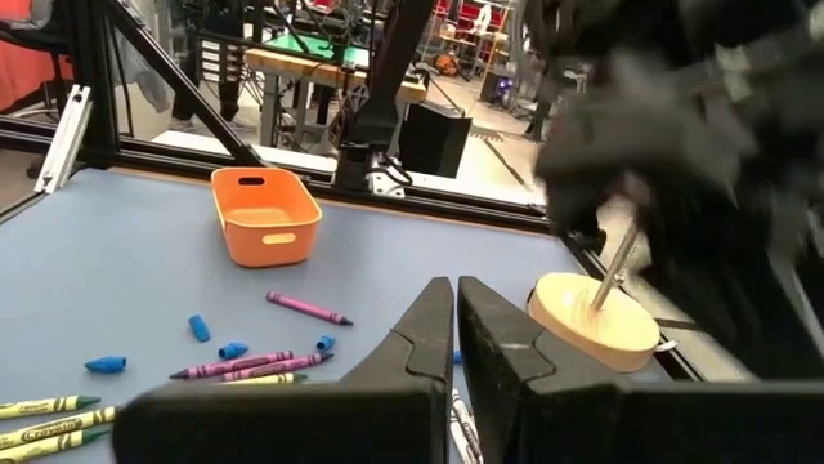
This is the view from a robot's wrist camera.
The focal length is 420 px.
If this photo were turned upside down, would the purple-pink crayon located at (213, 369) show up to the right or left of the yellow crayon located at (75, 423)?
Left
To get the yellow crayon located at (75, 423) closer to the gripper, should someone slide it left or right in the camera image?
Right
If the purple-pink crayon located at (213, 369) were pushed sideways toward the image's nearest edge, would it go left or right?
Left
